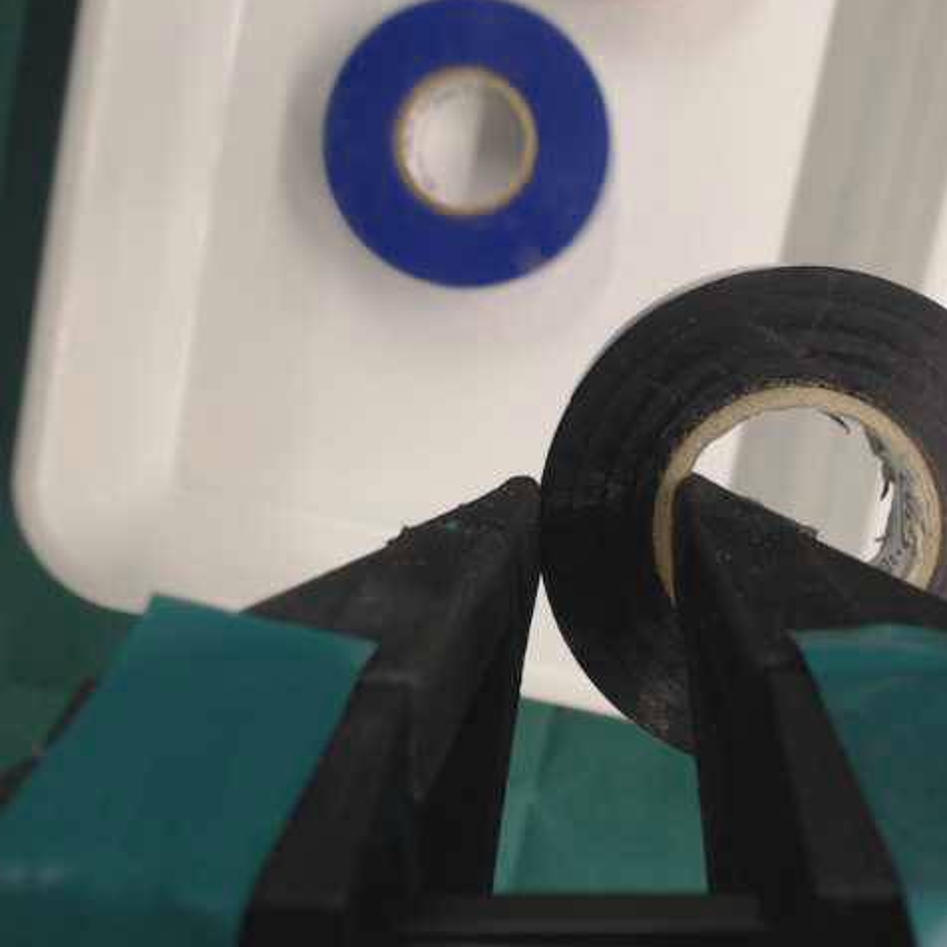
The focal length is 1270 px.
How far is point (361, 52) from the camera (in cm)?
32.4
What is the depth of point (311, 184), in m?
0.35
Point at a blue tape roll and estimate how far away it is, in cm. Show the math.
Location: (460, 32)
Edge pixels: (325, 141), (607, 141)
Apparent span = 607 - 325 = 282 px
Physical span ≈ 7.3 cm
Depth = focal length * physical span / apparent span = 1270 * 7.3 / 282 = 32.9 cm
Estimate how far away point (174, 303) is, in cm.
35.0
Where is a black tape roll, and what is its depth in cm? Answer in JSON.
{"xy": [926, 361], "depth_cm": 14.1}
